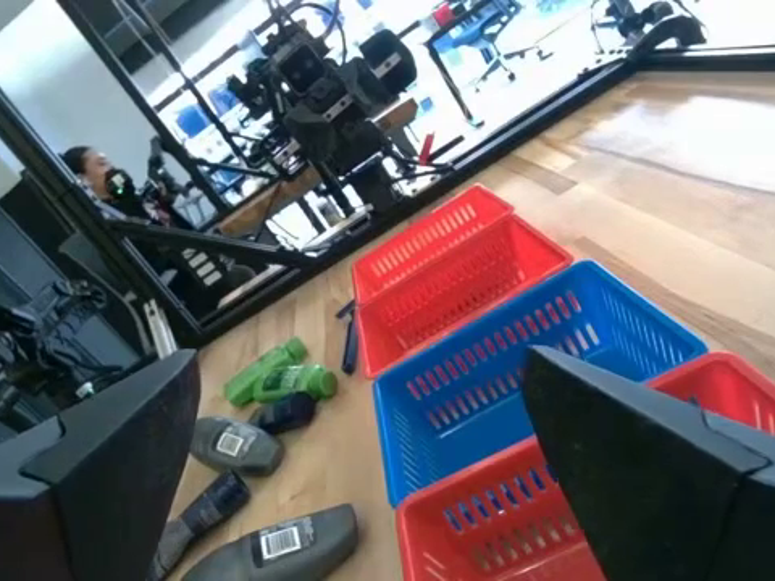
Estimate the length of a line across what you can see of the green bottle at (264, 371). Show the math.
Physical span ≈ 9.8 cm
Edge pixels: (228, 399), (302, 343)
Apparent span = √((302 − 228)² + (399 − 343)²) = 93 px
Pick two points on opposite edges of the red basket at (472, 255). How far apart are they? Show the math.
Physical span ≈ 15.1 cm
Edge pixels: (357, 320), (525, 223)
Apparent span = √((525 − 357)² + (320 − 223)²) = 194 px
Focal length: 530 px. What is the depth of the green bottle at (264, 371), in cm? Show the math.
Depth = focal length × physical span ÷ apparent span = 530 × 9.8 ÷ 93 = 55.8 cm
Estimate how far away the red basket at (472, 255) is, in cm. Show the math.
Depth = focal length × physical span ÷ apparent span = 530 × 15.1 ÷ 194 = 41.3 cm
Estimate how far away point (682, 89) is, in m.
0.555
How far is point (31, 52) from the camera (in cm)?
329.3
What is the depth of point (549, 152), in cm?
63.5
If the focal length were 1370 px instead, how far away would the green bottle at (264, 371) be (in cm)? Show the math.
Depth = focal length × physical span ÷ apparent span = 1370 × 9.8 ÷ 93 = 144.4 cm
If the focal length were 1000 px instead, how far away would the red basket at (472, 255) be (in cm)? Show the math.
Depth = focal length × physical span ÷ apparent span = 1000 × 15.1 ÷ 194 = 77.8 cm
